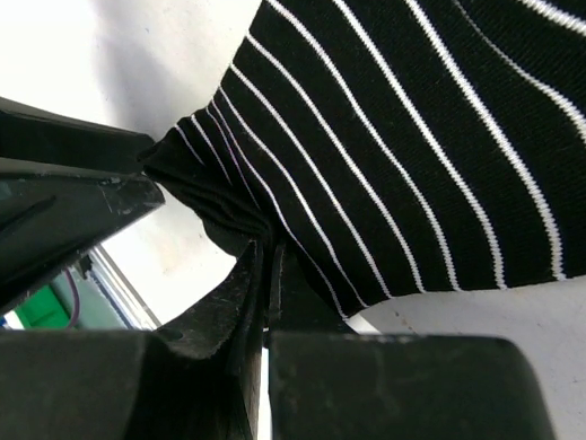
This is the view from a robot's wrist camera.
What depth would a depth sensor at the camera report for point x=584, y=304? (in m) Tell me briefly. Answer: Estimated at 0.084 m.
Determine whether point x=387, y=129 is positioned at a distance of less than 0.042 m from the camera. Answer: No.
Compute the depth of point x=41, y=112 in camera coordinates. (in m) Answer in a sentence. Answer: The camera is 0.181 m from point x=41, y=112.
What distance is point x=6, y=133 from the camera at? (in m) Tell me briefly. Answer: Somewhere near 0.174 m.
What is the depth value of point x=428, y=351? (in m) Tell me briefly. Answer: Maybe 0.034 m.
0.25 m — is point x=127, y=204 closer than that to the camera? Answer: Yes.
